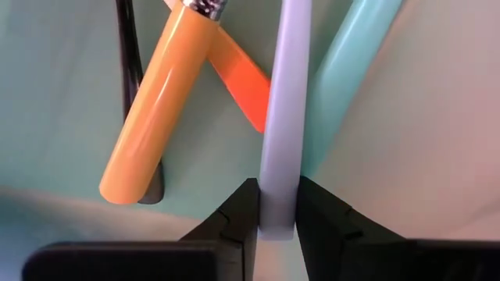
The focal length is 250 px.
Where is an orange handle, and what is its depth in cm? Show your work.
Location: (180, 55)
Endpoints: (135, 98), (177, 116)
Size in the image = sqrt((177 - 135)^2 + (116 - 98)^2) = 46 px
Actual size ≈ 1.5 cm
Distance = focal length * actual size / size in the image = 250 * 1.5 / 46 = 8.2 cm
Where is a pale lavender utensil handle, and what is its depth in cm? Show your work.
Location: (283, 135)
Endpoints: (267, 117), (303, 121)
Size in the image = sqrt((303 - 267)^2 + (121 - 117)^2) = 36 px
Actual size ≈ 1.2 cm
Distance = focal length * actual size / size in the image = 250 * 1.2 / 36 = 8.3 cm
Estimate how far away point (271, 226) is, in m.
0.10
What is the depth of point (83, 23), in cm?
8.3
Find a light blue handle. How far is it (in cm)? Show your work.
Location: (355, 46)
Endpoints: (318, 70), (356, 89)
Size in the image = sqrt((356 - 318)^2 + (89 - 70)^2) = 42 px
Actual size ≈ 1.5 cm
Distance = focal length * actual size / size in the image = 250 * 1.5 / 42 = 8.9 cm
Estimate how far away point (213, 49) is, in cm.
8.6
